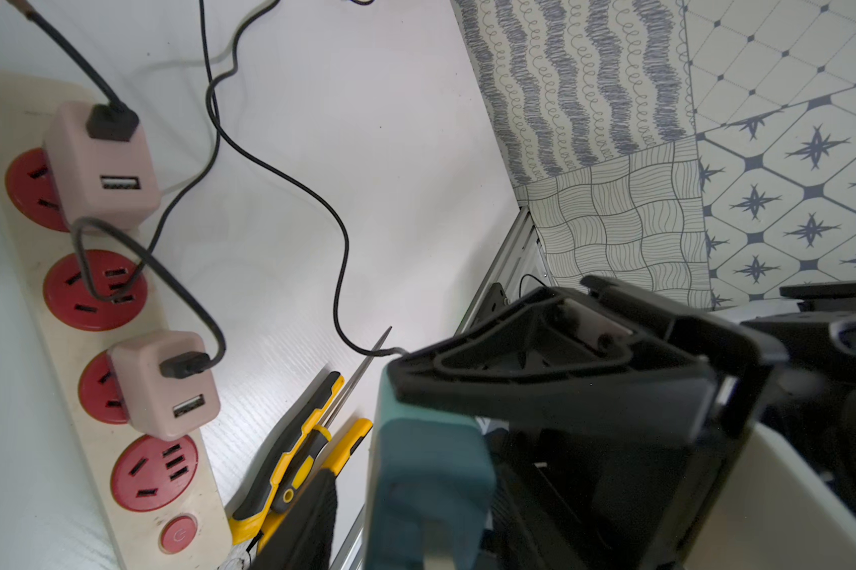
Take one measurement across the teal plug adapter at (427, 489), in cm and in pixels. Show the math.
Real size ≈ 2.8 cm
Edge pixels: (367, 484), (493, 495)
Apparent size = √((493 − 367)² + (495 − 484)²) = 126 px
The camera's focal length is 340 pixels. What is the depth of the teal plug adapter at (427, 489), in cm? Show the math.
Depth = focal length × real size / apparent size = 340 × 2.8 / 126 = 7.6 cm
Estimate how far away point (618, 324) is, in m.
0.104
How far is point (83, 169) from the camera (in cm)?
12.6
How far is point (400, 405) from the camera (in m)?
0.089
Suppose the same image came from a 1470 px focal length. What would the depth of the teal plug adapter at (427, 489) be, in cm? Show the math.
Depth = focal length × real size / apparent size = 1470 × 2.8 / 126 = 32.7 cm
